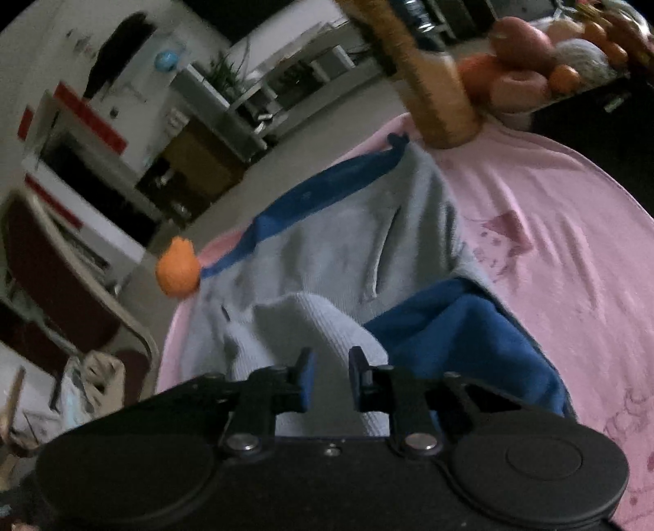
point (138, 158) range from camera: 2.138 m
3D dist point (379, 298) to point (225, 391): 0.200 m
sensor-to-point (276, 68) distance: 1.669 m
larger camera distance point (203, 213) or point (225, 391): Point (203, 213)
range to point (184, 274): 0.521 m
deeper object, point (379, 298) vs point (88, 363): Point (88, 363)
